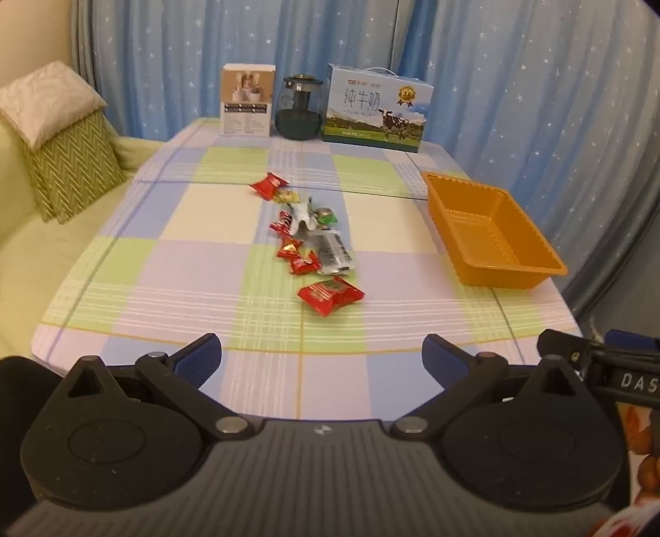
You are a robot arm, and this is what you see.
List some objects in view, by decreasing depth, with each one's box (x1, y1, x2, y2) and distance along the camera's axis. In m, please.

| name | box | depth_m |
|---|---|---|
| blue star curtain | [92, 0, 397, 140] | 0.982 |
| milk carton box | [323, 64, 434, 152] | 0.721 |
| brown and white box | [220, 64, 276, 136] | 0.666 |
| orange plastic basket | [422, 172, 568, 288] | 0.536 |
| red snack packet | [250, 172, 289, 201] | 0.532 |
| yellow wrapped candy | [272, 189, 300, 204] | 0.528 |
| green wrapped candy | [314, 208, 338, 228] | 0.475 |
| white wrapped candy | [289, 197, 318, 236] | 0.473 |
| red snack packet | [269, 211, 292, 236] | 0.453 |
| red snack packet | [276, 236, 303, 259] | 0.416 |
| silver snack packet | [308, 230, 355, 275] | 0.406 |
| red snack packet | [290, 251, 321, 275] | 0.396 |
| red snack packet | [298, 276, 365, 317] | 0.343 |

